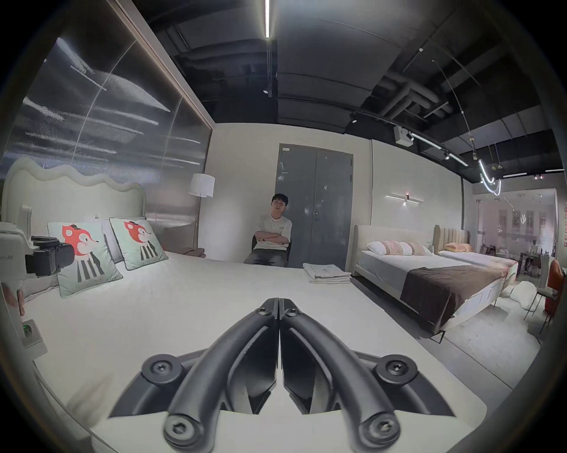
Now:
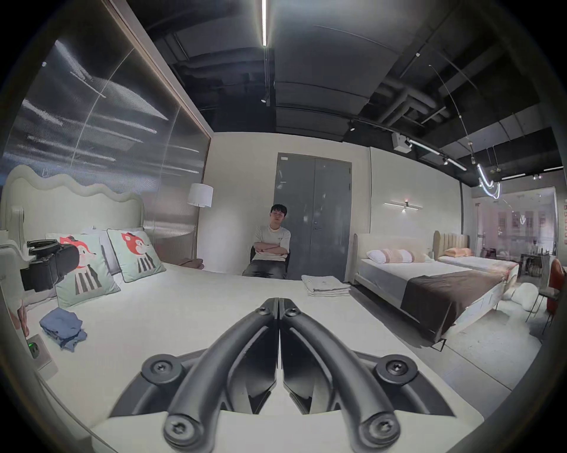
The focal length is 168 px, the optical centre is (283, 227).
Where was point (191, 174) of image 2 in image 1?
[192, 166]
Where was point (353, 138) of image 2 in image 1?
[355, 130]
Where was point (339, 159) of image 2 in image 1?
[341, 151]
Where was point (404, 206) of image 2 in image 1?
[405, 200]
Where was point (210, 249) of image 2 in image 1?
[211, 238]
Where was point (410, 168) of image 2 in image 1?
[411, 162]
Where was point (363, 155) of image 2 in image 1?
[365, 147]
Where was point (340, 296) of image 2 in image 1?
[341, 283]
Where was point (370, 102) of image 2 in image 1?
[373, 95]
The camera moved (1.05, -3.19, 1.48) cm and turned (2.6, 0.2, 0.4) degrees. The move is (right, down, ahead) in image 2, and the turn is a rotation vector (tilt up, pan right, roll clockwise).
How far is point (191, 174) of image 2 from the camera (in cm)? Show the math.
Same point in image 1: (192, 166)
Lens distortion: too large to triangulate
Depth by eye ≈ 243.4 cm
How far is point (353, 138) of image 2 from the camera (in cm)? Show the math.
Same point in image 1: (355, 130)
Lens distortion: too large to triangulate
Depth by eye ≈ 299.3 cm
